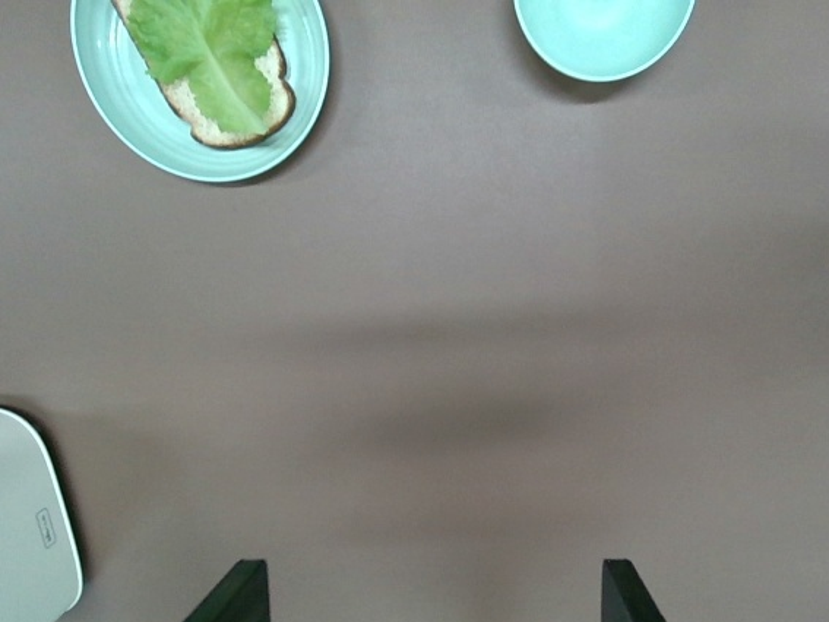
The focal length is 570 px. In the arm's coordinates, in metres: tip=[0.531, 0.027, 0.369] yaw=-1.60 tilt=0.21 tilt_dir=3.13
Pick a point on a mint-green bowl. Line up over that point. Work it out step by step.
Mint-green bowl: at (592, 40)
Going straight down, the gripper lands at: (459, 305)
Offset right in the picture ~ 0.115 m
Offset up in the picture ~ 0.219 m
Picture right, in the arm's axes = (cos(yaw), sin(yaw)) = (cos(-1.60), sin(-1.60)) = (-0.029, -1.000)
Picture up, in the arm's axes = (-sin(yaw), cos(yaw)) = (1.000, -0.029)
Move = offset right * picture right + offset up * picture up = 0.115 * (-0.029, -1.000) + 0.219 * (1.000, -0.029) = (0.216, -0.121) m
Target = tip + move = (0.531, 0.027) + (0.216, -0.121) = (0.747, -0.094) m
Distance to move = sqrt(0.216**2 + (-0.121)**2) = 0.248 m
Lined up before the move (within 0.02 m)? 0.248 >= 0.02, so no
